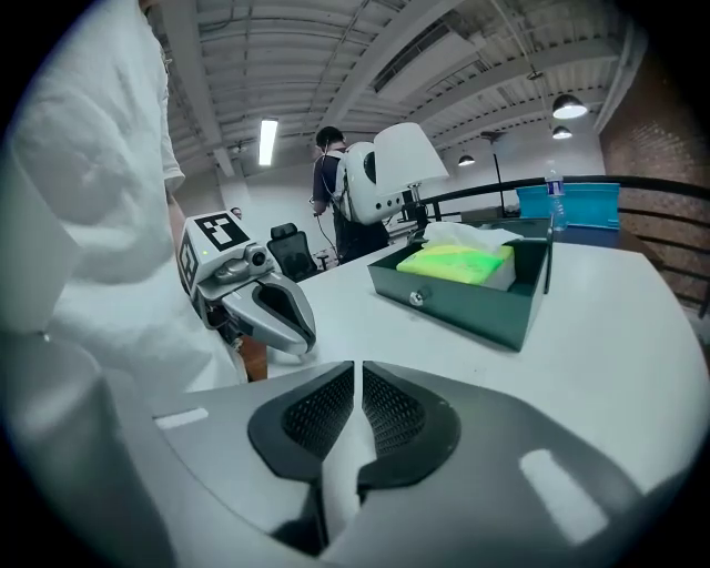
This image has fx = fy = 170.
If you stretched a string from the spot at pixel column 475, row 264 straight to the spot at pixel column 263, row 331, how long would it be?
A: 21.6 cm
B: 13.4 cm
A

If you stretched a string from the spot at pixel column 244, row 203 straight to the spot at pixel column 472, row 338, how long would it be?
A: 381.1 cm
B: 222.0 cm
A

If you stretched a string from the spot at pixel column 507, row 252 straight to the spot at pixel column 213, row 203, how long would it be?
A: 1885.8 cm
B: 887.9 cm
C: 418.1 cm
D: 4004.9 cm
C

Is the spot at pixel column 244, row 203 more than 400 cm from where the picture was taken?
A: No
B: Yes
A

depth from camera for the spot at pixel column 263, row 331
A: 24.3 cm
B: 43.9 cm
C: 79.4 cm
D: 13.4 cm
D

